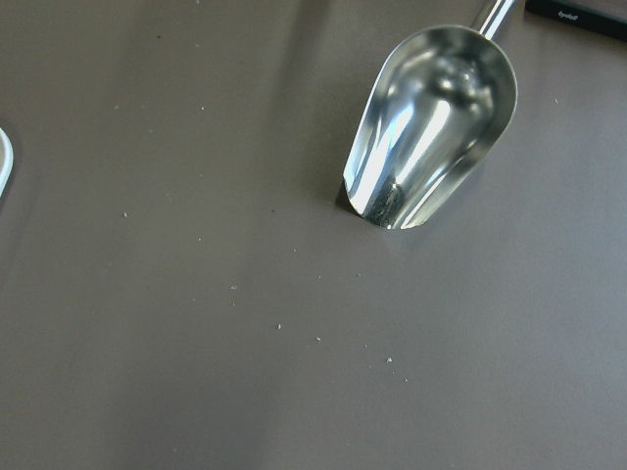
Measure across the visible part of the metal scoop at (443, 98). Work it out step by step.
Real size ≈ 14.9 cm
Edges: (394, 229), (470, 28)
Apparent size = √((470 − 394)² + (229 − 28)²) = 215 px
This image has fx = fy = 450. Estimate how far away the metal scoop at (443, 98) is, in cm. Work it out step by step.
Depth = focal length × real size ÷ apparent size = 450 × 14.9 ÷ 215 = 31.2 cm
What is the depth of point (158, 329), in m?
0.317
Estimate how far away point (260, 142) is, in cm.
34.7
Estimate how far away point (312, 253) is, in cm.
33.3
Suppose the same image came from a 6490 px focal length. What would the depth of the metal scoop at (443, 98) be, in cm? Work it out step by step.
Depth = focal length × real size ÷ apparent size = 6490 × 14.9 ÷ 215 = 449.8 cm
